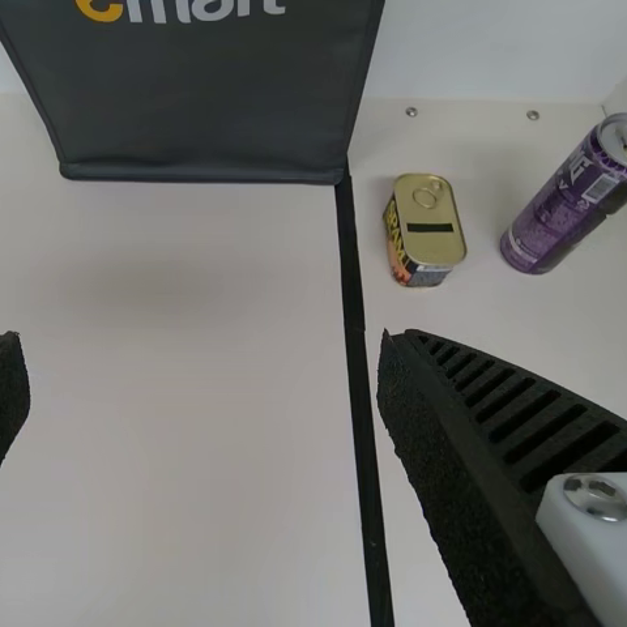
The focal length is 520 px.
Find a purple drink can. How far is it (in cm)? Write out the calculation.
Pixel: (611, 166)
Endpoints: (560, 167), (604, 218)
Size in pixels = sqrt((604 - 560)^2 + (218 - 167)^2) = 67 px
True size ≈ 5.2 cm
Distance from the camera = focal length * true size / size in pixels = 520 * 5.2 / 67 = 40.4 cm
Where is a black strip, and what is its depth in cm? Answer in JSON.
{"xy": [348, 235], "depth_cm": 51.4}
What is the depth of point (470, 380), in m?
0.093
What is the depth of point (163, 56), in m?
0.405
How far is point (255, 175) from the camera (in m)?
0.529
